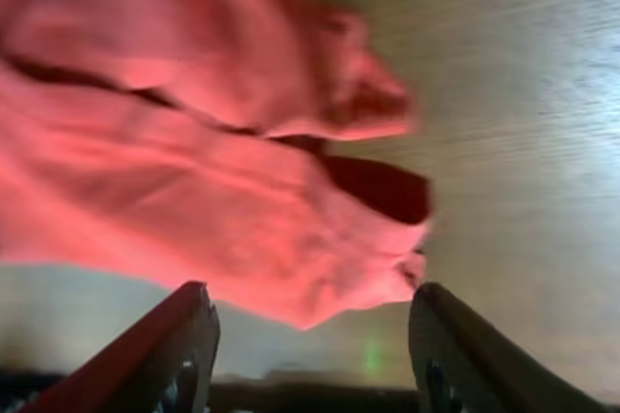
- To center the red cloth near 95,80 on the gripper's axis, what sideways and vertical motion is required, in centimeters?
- The alignment correction needed for the red cloth near 95,80 in the gripper frame is 5.8 centimeters left and 4.8 centimeters up.
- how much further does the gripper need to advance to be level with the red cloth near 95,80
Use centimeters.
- The remaining forward travel before the fingers are even with the red cloth near 95,80 is 5.1 centimeters.
